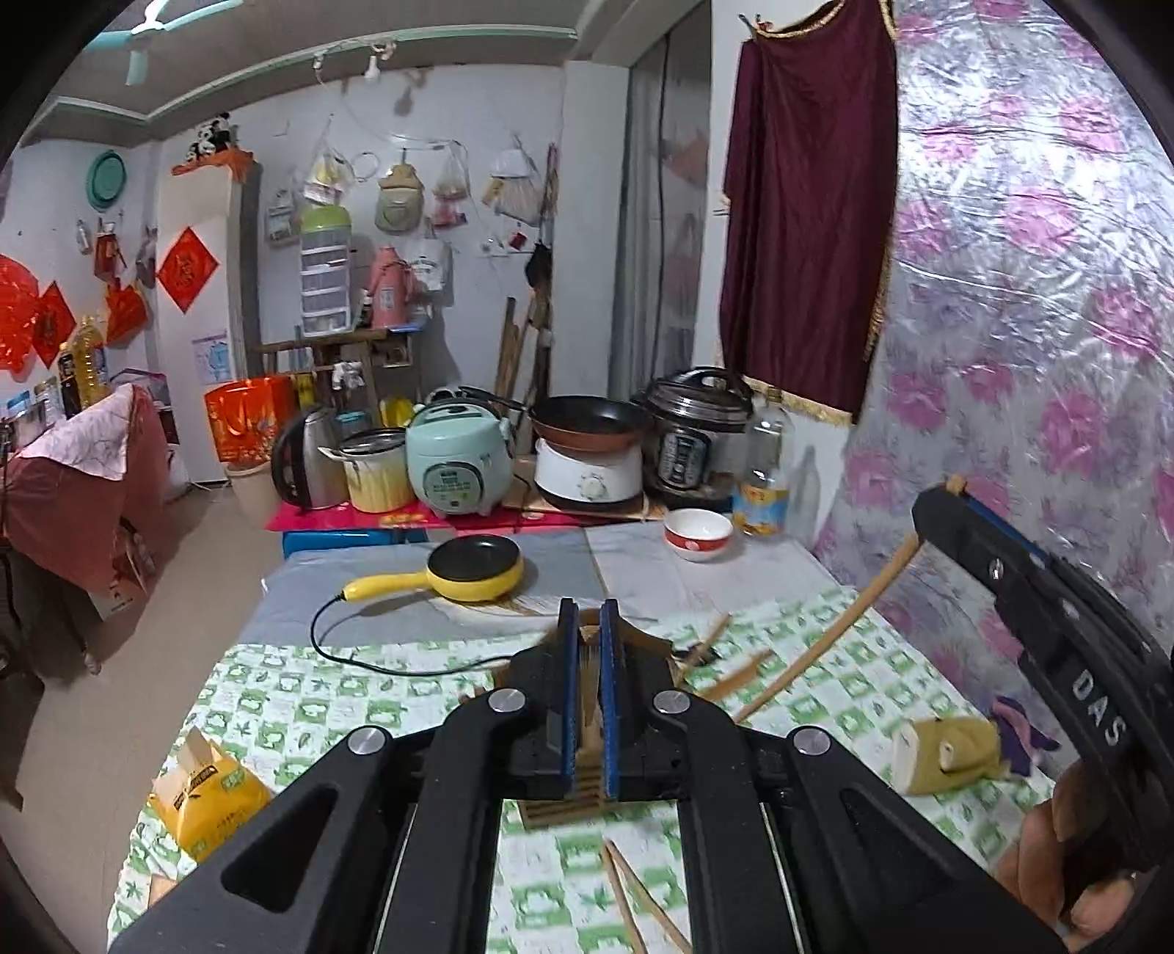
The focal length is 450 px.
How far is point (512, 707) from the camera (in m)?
0.073
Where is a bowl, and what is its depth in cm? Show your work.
Location: (698, 530)
Edges: (664, 533), (734, 533)
Apparent span = 734 - 664 = 70 px
True span: about 12.5 cm
Depth = focal length * true span / apparent span = 450 * 12.5 / 70 = 80.4 cm
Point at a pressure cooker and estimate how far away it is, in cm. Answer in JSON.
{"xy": [698, 441], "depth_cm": 89.1}
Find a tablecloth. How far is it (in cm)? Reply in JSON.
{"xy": [866, 683], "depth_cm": 46.3}
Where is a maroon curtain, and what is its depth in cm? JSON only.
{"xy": [804, 213], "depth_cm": 72.5}
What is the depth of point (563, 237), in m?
1.912
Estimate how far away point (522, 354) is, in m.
2.252
